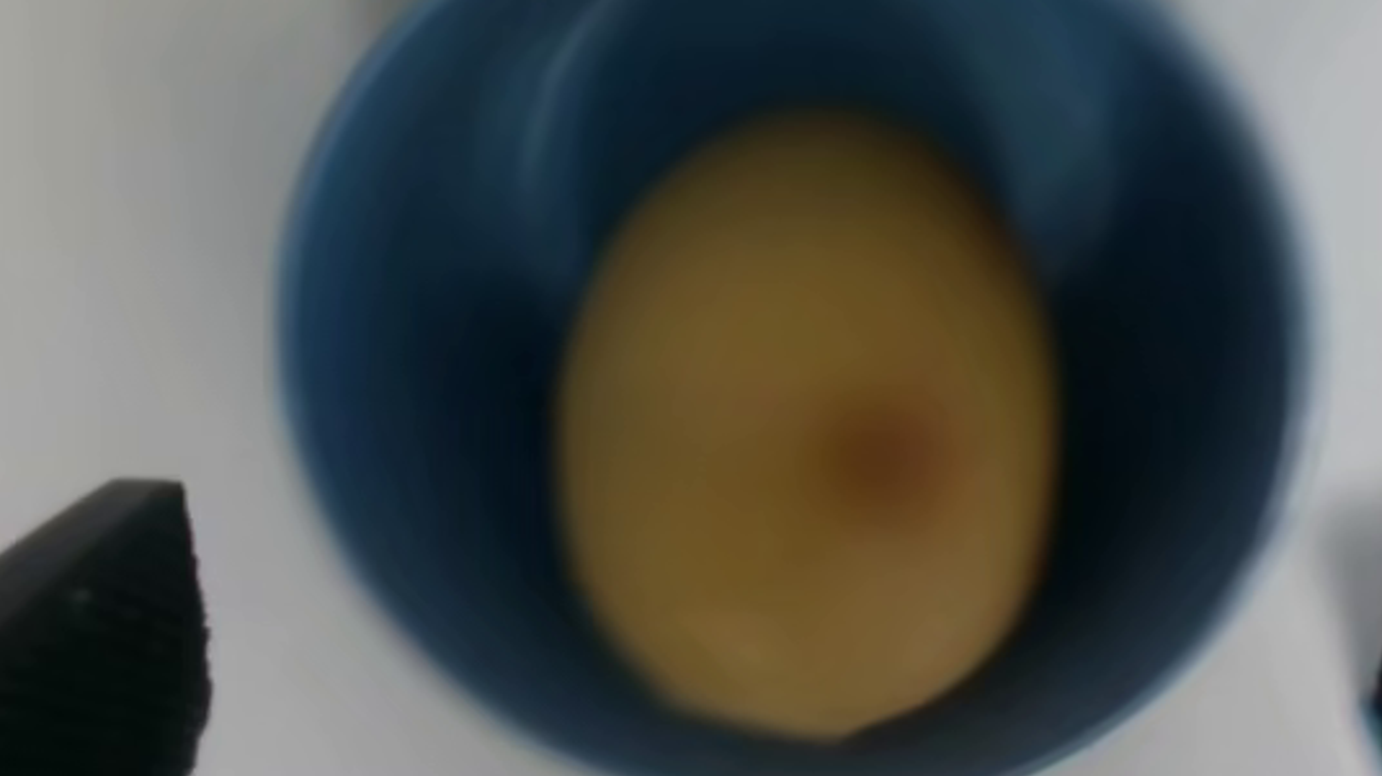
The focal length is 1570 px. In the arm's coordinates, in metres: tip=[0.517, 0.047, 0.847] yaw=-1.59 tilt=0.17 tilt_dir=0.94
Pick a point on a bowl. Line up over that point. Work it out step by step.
Bowl: at (375, 238)
Where the gripper would land: (836, 367)
Offset right in the picture ≈ -0.058 m
Offset up in the picture ≈ 0.003 m
Picture right, in the arm's axes = (cos(yaw), sin(yaw)) = (cos(-1.59), sin(-1.59)) = (-0.019, -1.000)
Picture up, in the arm's axes = (-sin(yaw), cos(yaw)) = (1.000, -0.019)
Move = offset right × picture right + offset up × picture up = -0.058 × (-0.019, -1.000) + 0.003 × (1.000, -0.019) = (0.004, 0.058) m
Target = tip + move = (0.517, 0.047) + (0.004, 0.058) = (0.521, 0.105) m
Distance to move = √(0.004² + 0.058²) = 0.058 m
Already lined up (within 0.02 m)? 0.058 ≥ 0.02, so no
